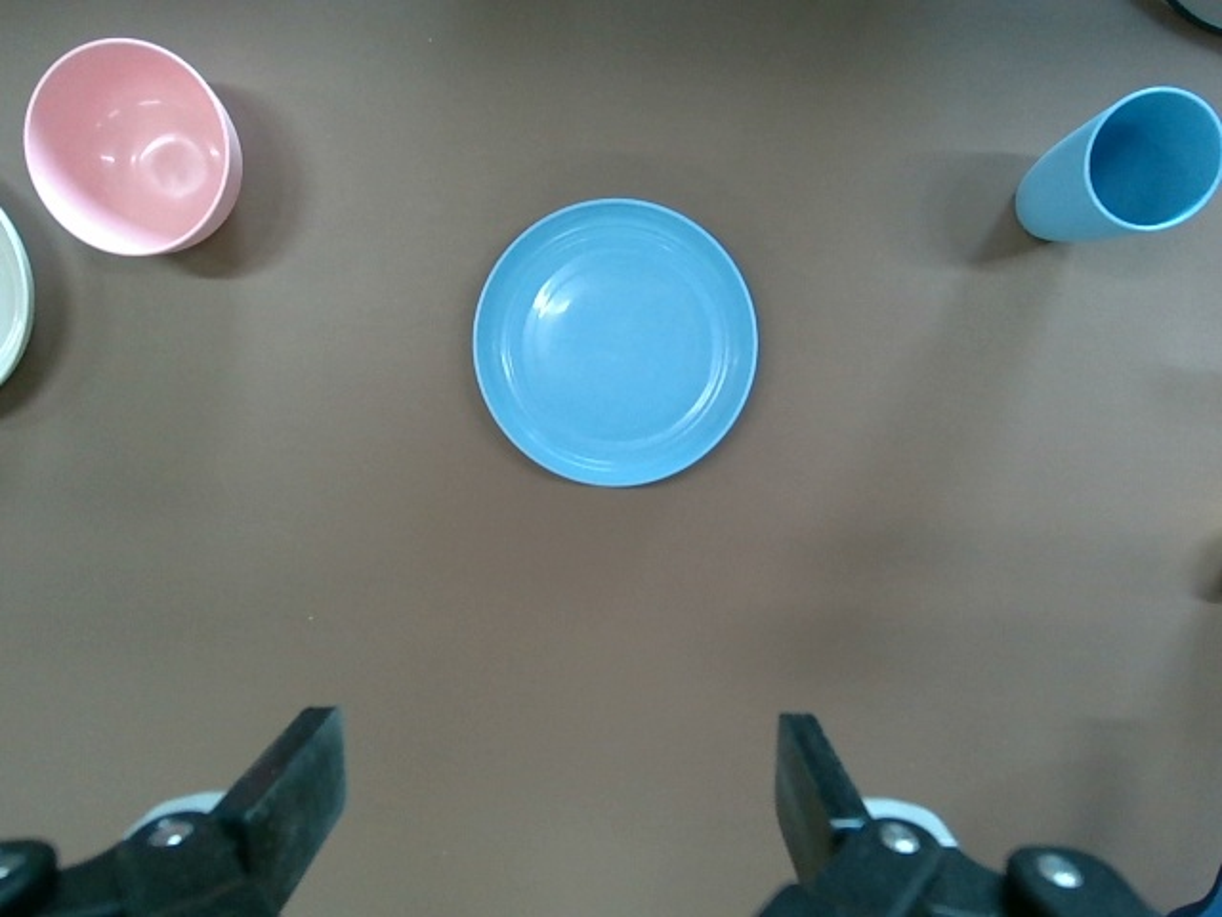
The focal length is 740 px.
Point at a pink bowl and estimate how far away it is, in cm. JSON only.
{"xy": [134, 153], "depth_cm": 52.1}
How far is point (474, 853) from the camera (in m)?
0.593
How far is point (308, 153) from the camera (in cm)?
53.0
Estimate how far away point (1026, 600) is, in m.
0.558
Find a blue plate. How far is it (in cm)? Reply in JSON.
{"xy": [617, 342], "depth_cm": 53.7}
